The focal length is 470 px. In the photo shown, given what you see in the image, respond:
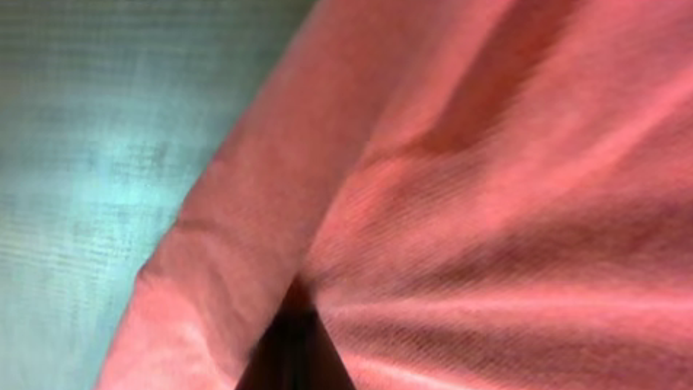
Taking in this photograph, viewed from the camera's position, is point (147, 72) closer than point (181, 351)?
Yes

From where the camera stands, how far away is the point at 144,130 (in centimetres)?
7.7

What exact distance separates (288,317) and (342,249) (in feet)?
0.057

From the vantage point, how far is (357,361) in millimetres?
100

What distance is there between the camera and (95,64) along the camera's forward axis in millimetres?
71

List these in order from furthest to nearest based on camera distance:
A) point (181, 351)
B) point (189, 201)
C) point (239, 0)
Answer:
point (181, 351) > point (189, 201) > point (239, 0)

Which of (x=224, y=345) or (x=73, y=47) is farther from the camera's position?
(x=224, y=345)

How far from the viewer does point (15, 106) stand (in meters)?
0.079

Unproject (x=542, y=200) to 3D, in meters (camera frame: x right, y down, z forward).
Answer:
(0.031, 0.001, 0.080)

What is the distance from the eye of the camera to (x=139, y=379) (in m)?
0.116

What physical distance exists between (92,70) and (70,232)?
41mm

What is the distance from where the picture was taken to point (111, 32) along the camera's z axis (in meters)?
0.068

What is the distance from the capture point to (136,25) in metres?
0.066

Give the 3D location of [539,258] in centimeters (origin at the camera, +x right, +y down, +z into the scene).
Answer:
(3.2, 1.1, 8.4)

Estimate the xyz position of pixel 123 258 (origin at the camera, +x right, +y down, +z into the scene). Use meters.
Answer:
(-0.048, 0.014, 0.097)

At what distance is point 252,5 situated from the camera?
6.2 cm

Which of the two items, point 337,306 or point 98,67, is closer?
point 98,67

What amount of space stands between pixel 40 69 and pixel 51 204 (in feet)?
0.103

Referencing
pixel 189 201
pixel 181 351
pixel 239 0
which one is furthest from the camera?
pixel 181 351

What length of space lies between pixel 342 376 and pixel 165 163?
0.151 ft

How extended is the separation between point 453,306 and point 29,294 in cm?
10.2

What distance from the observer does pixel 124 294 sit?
104mm

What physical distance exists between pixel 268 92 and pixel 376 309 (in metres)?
0.047
